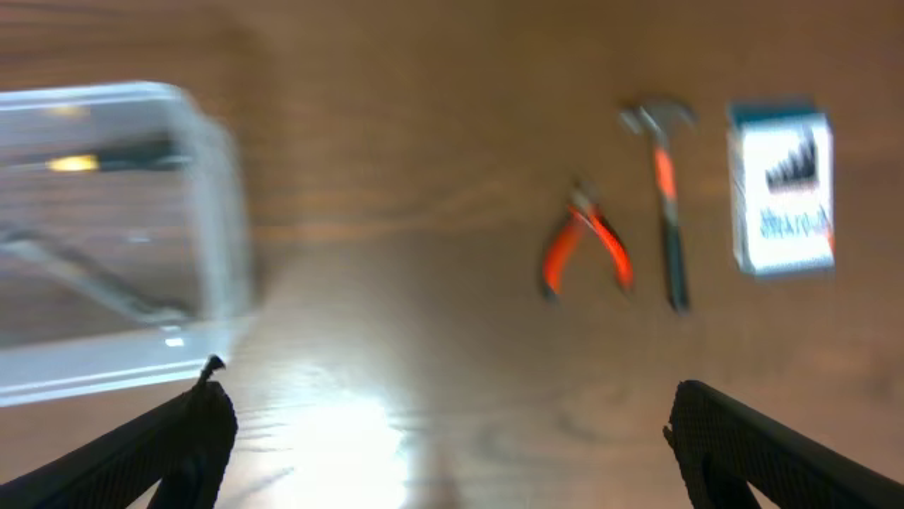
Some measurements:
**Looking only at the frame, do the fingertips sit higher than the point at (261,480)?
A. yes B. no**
A

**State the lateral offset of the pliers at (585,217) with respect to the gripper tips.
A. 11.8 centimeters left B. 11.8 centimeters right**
B

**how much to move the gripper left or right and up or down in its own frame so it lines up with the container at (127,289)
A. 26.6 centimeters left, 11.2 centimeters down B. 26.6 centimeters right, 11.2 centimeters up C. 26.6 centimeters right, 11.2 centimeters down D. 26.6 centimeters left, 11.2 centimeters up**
A

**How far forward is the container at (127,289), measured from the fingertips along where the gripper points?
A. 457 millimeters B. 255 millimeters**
B

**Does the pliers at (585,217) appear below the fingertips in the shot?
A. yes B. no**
B

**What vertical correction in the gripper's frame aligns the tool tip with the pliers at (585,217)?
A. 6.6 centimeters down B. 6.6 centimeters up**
A

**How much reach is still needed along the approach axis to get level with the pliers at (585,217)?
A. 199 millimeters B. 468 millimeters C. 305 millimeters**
C

